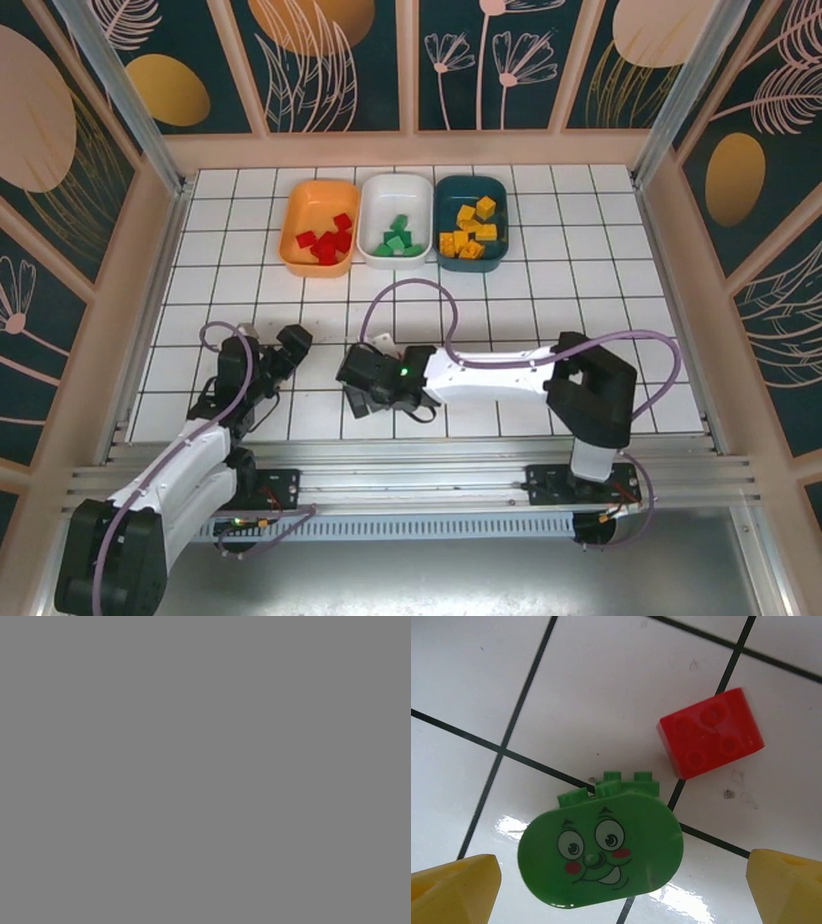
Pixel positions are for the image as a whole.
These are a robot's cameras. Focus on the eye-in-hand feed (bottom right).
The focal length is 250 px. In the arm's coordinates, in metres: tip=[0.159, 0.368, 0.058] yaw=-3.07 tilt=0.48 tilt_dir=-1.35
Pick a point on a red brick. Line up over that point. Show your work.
Red brick: at (711, 741)
Where the gripper would land: (621, 866)
Error right in the picture ≈ 0.041 m
Error up in the picture ≈ 0.048 m
Picture right, in the arm's axes = (cos(yaw), sin(yaw)) = (cos(-3.07), sin(-3.07)) = (-0.997, -0.072)
Picture up, in the arm's axes = (-sin(yaw), cos(yaw)) = (0.072, -0.997)
Move = error right · picture right + error up · picture up = 0.041 · (-0.997, -0.072) + 0.048 · (0.072, -0.997) = (-0.037, -0.051) m
Goal = tip + move = (0.159, 0.368) + (-0.037, -0.051) = (0.122, 0.317) m
Length of the move = √((-0.037)² + (-0.051)²) = 0.063 m
Lined up before the move (within 0.02 m)? 0.063 ≥ 0.02, so no
